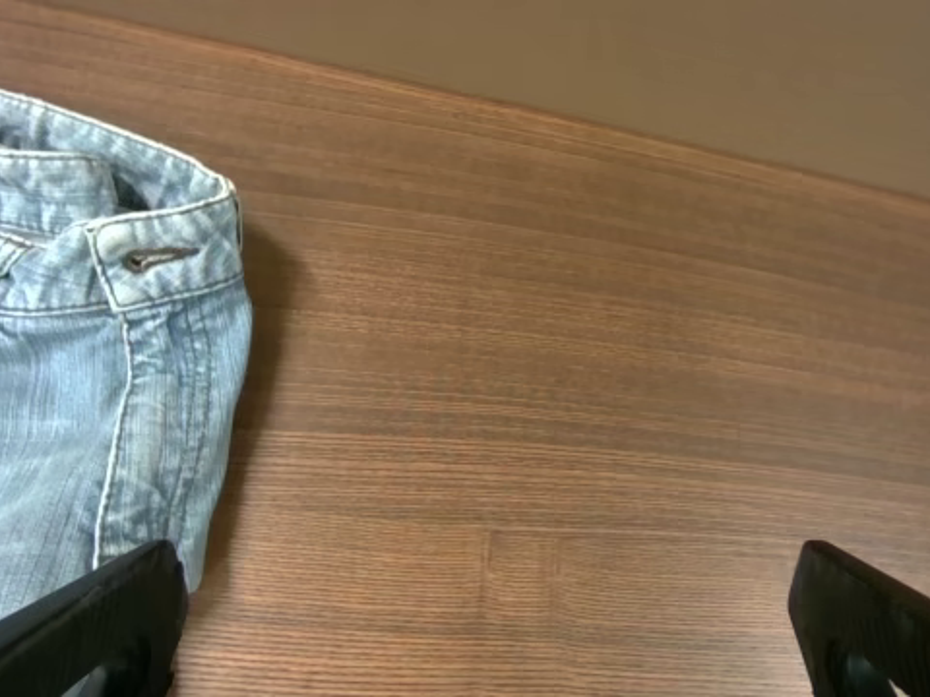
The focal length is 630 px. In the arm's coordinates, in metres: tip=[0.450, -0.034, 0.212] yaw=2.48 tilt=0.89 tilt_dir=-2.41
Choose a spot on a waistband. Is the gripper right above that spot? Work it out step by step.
Waistband: pixel (163, 244)
Spot straight below the gripper: (387, 610)
Gap right in the image ~ -0.111 m
Gap up in the image ~ 0.141 m
Image right, in the arm's axes = (cos(yaw), sin(yaw)) = (cos(2.48), sin(2.48)) = (-0.789, 0.614)
Image up, in the arm's axes = (-sin(yaw), cos(yaw)) = (-0.614, -0.789)
Move = gap right * image right + gap up * image up = -0.111 * (-0.789, 0.614) + 0.141 * (-0.614, -0.789) = (0.001, -0.179) m
New position = tip + move = (0.450, -0.034) + (0.001, -0.179) = (0.451, -0.213) m
Distance to move = sqrt(0.001**2 + (-0.179)**2) = 0.179 m
Lined up (within 0.02 m)? 0.179 >= 0.02, so no
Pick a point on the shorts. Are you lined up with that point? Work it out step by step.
Shorts: pixel (8, 368)
Spot straight below the gripper: (387, 610)
Gap right in the image ~ -0.174 m
Gap up in the image ~ 0.093 m
Image right, in the arm's axes = (cos(yaw), sin(yaw)) = (cos(2.48), sin(2.48)) = (-0.789, 0.614)
Image up, in the arm's axes = (-sin(yaw), cos(yaw)) = (-0.614, -0.789)
Move = gap right * image right + gap up * image up = -0.174 * (-0.789, 0.614) + 0.093 * (-0.614, -0.789) = (0.080, -0.180) m
New position = tip + move = (0.450, -0.034) + (0.080, -0.180) = (0.530, -0.214) m
Distance to move = sqrt(0.080**2 + (-0.180)**2) = 0.197 m
Lined up (within 0.02 m)? 0.197 >= 0.02, so no
